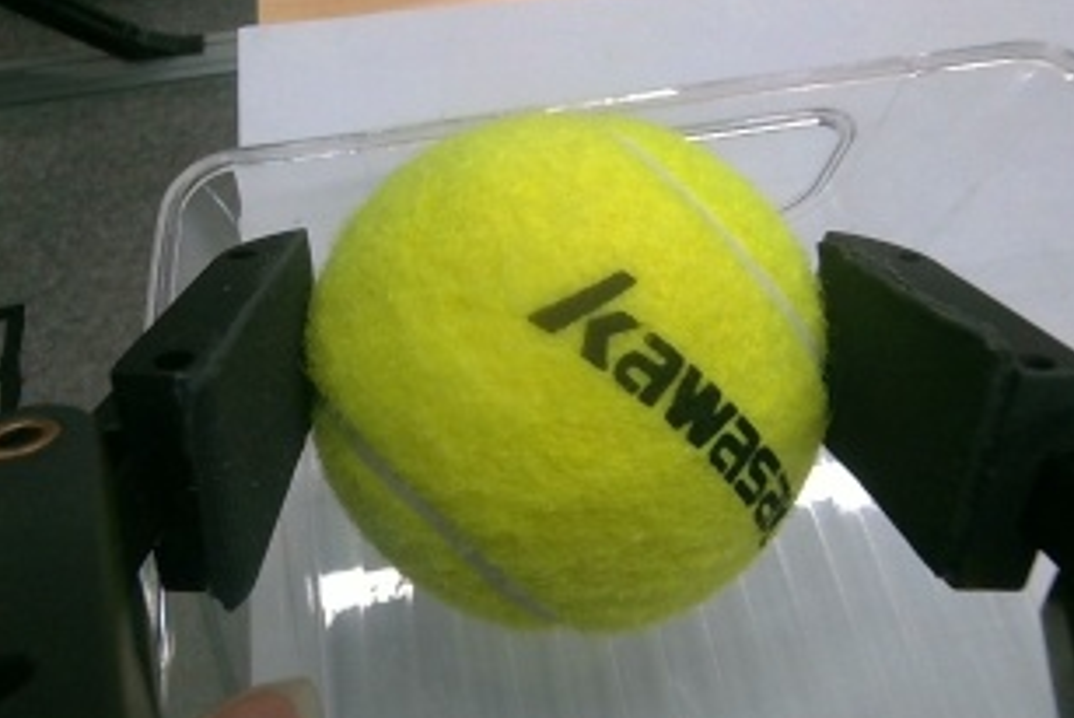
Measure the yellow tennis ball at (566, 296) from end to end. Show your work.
Physical span ≈ 5.3 cm
Edges: (566, 113), (566, 625)
Span in pixels = 625 − 113 = 512 px
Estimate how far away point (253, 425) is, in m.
0.078
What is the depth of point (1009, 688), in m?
0.153
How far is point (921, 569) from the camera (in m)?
0.166
